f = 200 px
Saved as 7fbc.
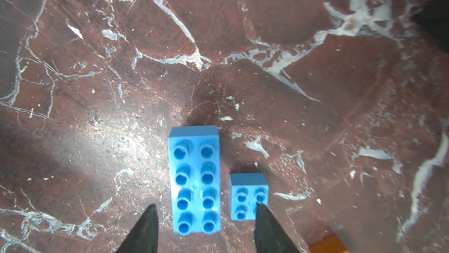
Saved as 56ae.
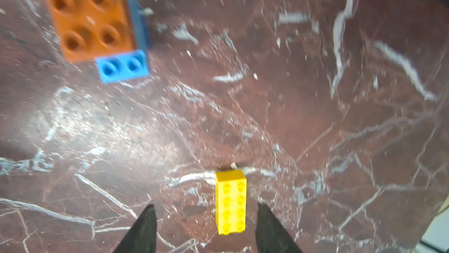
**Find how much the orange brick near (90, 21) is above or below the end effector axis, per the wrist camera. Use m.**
up by 0.077

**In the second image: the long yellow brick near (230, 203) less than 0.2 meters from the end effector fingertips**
yes

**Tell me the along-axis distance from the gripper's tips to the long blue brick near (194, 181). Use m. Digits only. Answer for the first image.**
0.029

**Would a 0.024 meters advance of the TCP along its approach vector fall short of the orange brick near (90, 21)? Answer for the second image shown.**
yes

